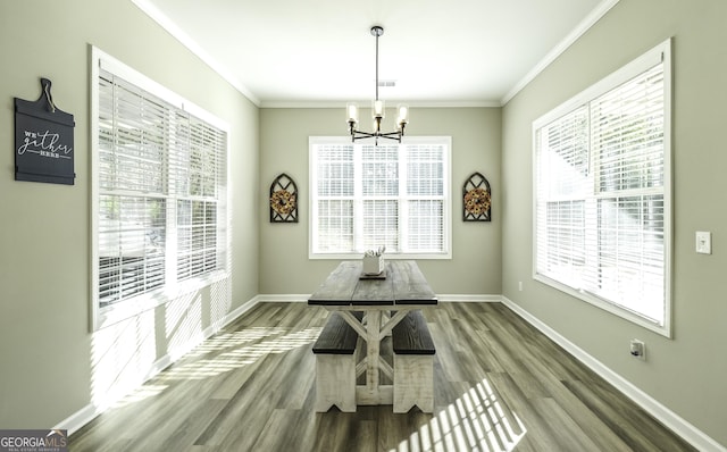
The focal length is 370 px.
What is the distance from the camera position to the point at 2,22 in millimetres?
1793

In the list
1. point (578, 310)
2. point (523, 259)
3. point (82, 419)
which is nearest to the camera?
point (82, 419)

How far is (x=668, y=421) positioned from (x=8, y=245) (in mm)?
3784

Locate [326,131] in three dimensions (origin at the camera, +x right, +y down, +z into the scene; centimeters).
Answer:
(-54, -138, 540)

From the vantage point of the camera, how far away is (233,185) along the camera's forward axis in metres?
4.57

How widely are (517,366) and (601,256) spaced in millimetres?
1140

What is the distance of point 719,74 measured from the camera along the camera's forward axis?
6.34 feet

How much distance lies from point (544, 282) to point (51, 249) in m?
4.18

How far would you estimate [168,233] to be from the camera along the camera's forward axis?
10.5 feet

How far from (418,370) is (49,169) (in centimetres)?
244

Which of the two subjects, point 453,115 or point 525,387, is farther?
point 453,115

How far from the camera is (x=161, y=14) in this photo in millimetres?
3033

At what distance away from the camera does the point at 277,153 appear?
214 inches

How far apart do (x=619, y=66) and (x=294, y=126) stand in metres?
3.96

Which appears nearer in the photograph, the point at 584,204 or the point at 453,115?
the point at 584,204

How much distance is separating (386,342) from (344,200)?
2.42 meters

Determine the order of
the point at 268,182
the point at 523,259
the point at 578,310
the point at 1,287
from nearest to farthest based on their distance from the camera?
the point at 1,287 → the point at 578,310 → the point at 523,259 → the point at 268,182

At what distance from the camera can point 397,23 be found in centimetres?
320

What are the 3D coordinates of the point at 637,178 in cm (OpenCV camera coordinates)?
(191, -33, 258)

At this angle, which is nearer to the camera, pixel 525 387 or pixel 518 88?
pixel 525 387

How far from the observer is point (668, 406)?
2264 millimetres

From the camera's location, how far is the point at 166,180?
3152mm

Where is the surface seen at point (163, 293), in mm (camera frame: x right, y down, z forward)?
(-1678, 566, 3098)
